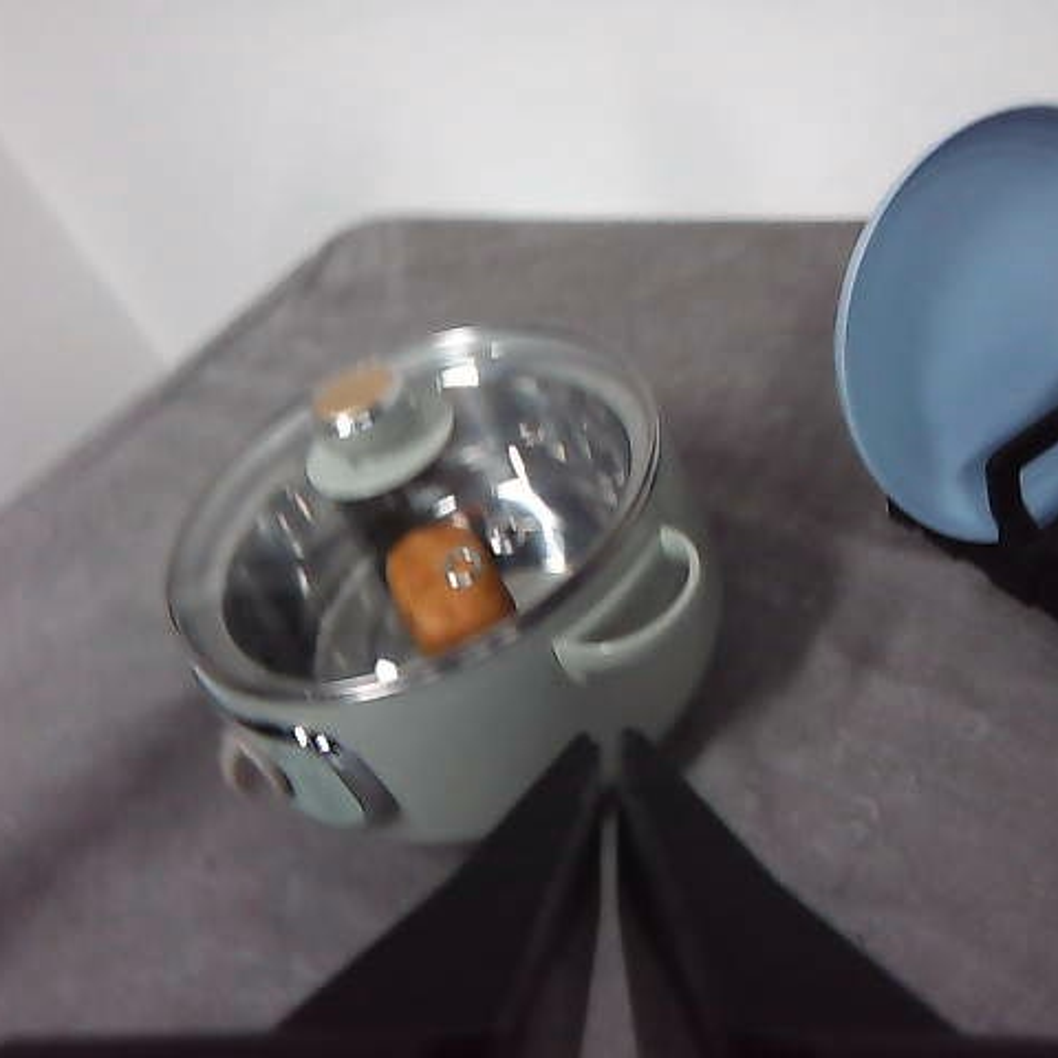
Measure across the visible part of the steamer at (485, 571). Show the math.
Physical size ≈ 22.1 cm
Endpoints: (211, 691), (684, 486)
Apparent size = sqrt((684 - 211)^2 + (691 - 486)^2) = 516 px
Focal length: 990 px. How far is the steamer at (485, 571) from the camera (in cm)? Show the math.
Depth = focal length * physical size / apparent size = 990 * 22.1 / 516 = 42.4 cm
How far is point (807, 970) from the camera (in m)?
0.069
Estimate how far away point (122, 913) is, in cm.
51.5
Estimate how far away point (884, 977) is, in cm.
6.8
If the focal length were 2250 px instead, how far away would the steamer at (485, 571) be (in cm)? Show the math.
Depth = focal length * physical size / apparent size = 2250 * 22.1 / 516 = 96.4 cm
